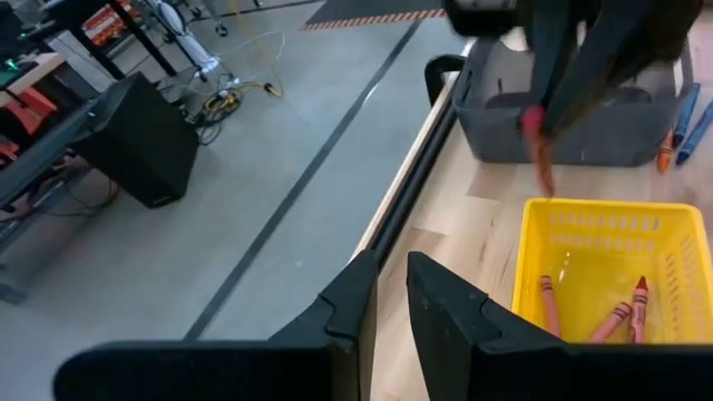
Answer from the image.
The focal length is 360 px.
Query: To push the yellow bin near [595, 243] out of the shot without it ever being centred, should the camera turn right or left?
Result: Left
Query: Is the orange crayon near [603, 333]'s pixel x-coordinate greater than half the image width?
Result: Yes
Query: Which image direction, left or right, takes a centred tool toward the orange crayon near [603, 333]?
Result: Right
